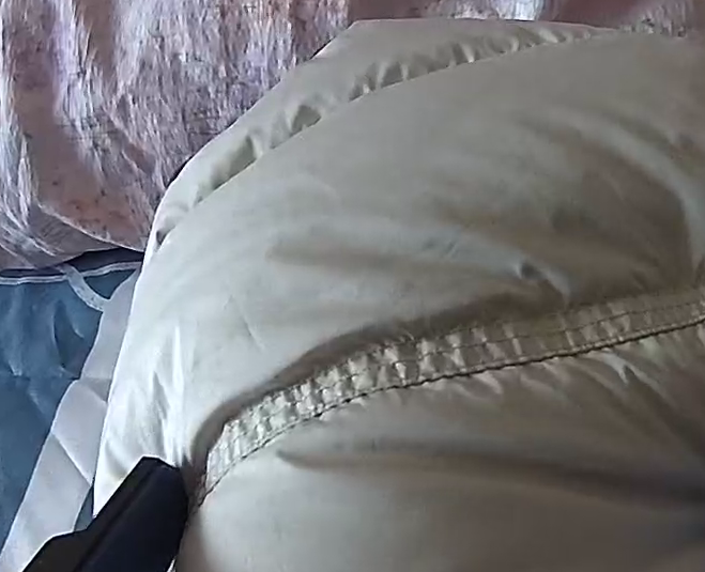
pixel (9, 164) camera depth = 0.265 meters.
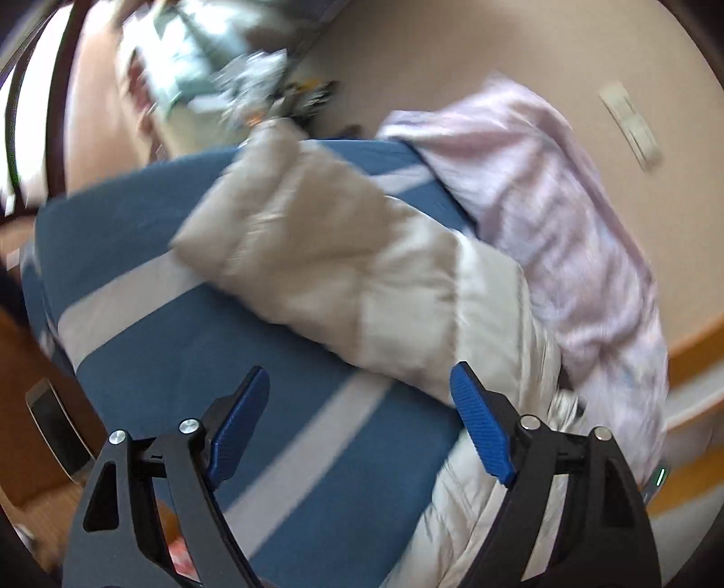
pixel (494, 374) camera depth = 0.210 meters.
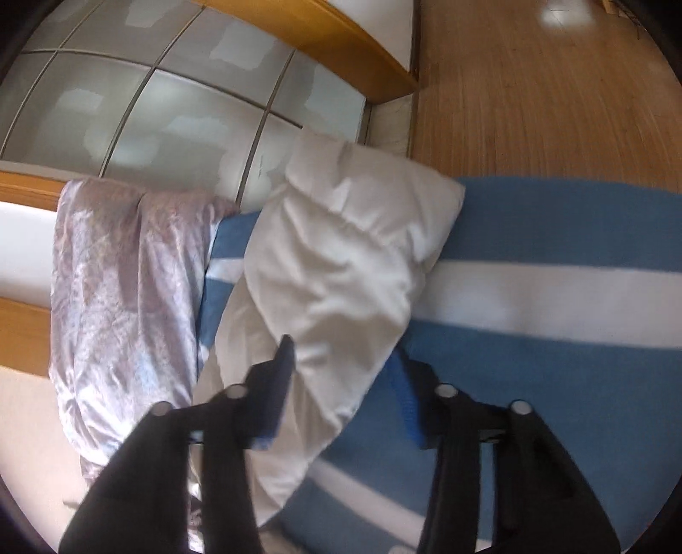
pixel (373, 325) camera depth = 0.103 meters.
